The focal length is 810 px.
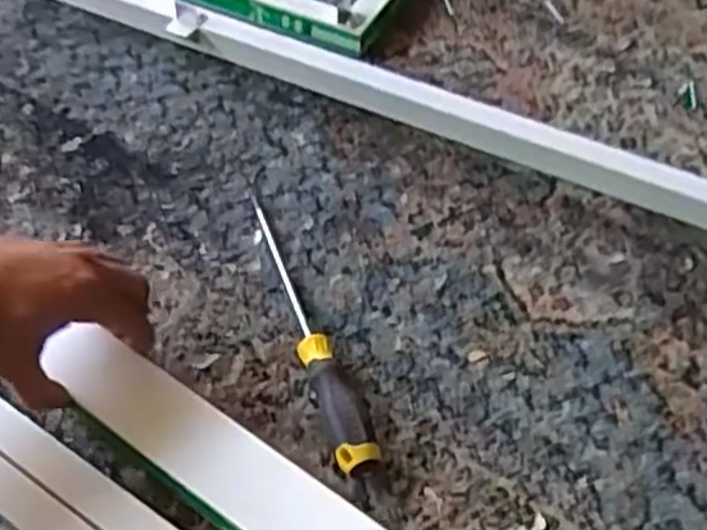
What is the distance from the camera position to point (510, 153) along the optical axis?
2.248 feet

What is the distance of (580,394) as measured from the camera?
54.1cm

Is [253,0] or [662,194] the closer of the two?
[662,194]

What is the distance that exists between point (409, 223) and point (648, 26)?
1.175ft

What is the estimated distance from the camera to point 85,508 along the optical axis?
44.1cm

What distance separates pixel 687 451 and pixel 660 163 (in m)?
0.248

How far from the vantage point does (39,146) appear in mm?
667

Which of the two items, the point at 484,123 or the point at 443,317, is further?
the point at 484,123

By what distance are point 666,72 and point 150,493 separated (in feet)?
1.932

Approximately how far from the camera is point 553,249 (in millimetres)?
629

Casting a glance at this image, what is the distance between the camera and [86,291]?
455 millimetres

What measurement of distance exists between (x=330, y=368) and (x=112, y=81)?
1.209 ft

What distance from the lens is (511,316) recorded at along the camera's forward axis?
0.584 meters

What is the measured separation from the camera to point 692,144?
2.345ft

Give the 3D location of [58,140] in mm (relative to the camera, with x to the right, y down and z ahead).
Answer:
(-246, -102, 680)

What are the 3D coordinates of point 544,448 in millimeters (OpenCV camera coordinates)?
(121, 117, 513)

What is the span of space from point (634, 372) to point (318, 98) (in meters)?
0.353

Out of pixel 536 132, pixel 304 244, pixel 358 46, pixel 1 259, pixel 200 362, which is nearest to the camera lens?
pixel 1 259

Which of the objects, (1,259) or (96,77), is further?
(96,77)

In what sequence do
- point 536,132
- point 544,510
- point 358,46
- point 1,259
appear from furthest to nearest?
point 358,46, point 536,132, point 544,510, point 1,259

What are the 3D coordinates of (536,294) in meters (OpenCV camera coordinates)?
(0.132, 0.023, 0.599)

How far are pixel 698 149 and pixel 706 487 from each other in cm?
32.0

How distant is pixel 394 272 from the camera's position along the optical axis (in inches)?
23.66
